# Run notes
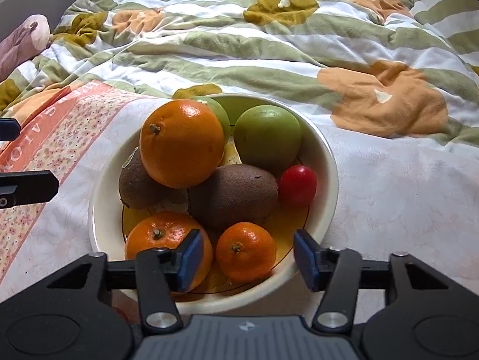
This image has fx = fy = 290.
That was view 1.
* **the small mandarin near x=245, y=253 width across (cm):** 4.0
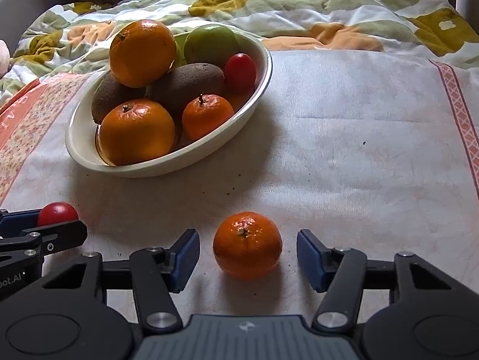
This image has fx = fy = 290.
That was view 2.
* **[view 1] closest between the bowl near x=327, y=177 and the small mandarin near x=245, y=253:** small mandarin
